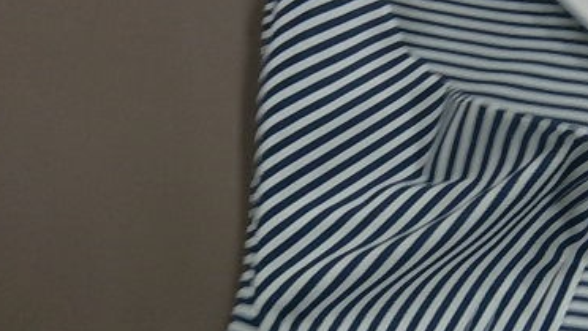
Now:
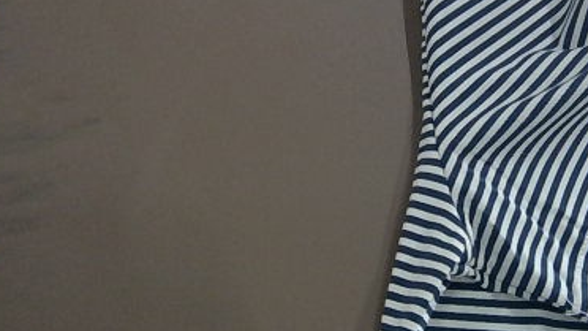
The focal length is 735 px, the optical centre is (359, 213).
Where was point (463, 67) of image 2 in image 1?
[299, 201]
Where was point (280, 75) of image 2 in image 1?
[74, 200]
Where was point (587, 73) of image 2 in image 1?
[446, 217]
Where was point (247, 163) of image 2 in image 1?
[14, 313]
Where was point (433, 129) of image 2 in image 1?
[253, 277]
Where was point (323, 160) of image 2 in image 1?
[111, 312]
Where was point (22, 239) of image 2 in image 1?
out of view
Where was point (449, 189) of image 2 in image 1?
out of view
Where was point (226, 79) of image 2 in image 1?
[5, 204]
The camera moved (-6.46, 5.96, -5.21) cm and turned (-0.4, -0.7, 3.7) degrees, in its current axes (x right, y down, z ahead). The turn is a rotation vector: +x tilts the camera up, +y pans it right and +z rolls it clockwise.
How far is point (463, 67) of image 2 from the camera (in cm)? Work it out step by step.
Same point in image 1: (299, 201)
Lens distortion: small
With the camera's turn undone = (299, 201) rotated by (0.4, 0.7, -3.7) degrees = (307, 199)
Shift in x = 307 − 463 = -156 px
Pixels from centre = 307 − 359 = -52 px
Depth = (focal length × move right − pixels from centre × move ahead) ÷ shift = (735 × (-6.46) − (-52) × (-5.21)) ÷ (-156) = (-4748.1 − 270.92) ÷ (-156) = -5019.02 ÷ (-156) = 32.2 cm
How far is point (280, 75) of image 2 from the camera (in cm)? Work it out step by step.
Same point in image 1: (74, 200)
Lens distortion: small
With the camera's turn undone = (74, 200) rotated by (0.4, 0.7, -3.7) degrees = (84, 213)
Shift in x = 84 − 280 = -196 px
Pixels from centre = 84 − 359 = -275 px
Depth = (focal length × move right − pixels from centre × move ahead) ÷ shift = (735 × (-6.46) − (-275) × (-5.21)) ÷ (-196) = (-4748.1 − 1432.75) ÷ (-196) = -6180.85 ÷ (-196) = 31.5 cm
